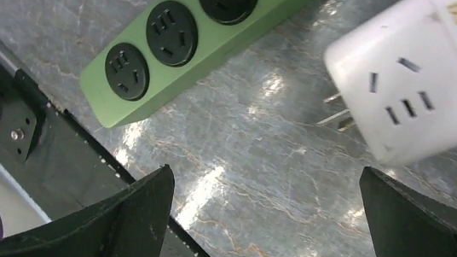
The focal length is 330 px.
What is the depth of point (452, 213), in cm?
9.2
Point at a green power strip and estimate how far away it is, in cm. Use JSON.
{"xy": [128, 83], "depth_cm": 21.2}
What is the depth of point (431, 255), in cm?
8.6
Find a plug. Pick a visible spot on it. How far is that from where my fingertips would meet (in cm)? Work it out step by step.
Where the fingertips would meet: pixel (266, 175), depth ≈ 14.9 cm
Plug: pixel (430, 77), depth ≈ 11.6 cm
Forward = object depth - fingertip depth = 11.6 - 14.9 = -3.3 cm
Right of the fingertips ≈ 5.8 cm
Down from the fingertips ≈ -3.9 cm
Total distance = √(forward² + right² + down²) = √((-3.3)² + 5.8² + (-3.9)²) = 7.7 cm
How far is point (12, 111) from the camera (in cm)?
31.2
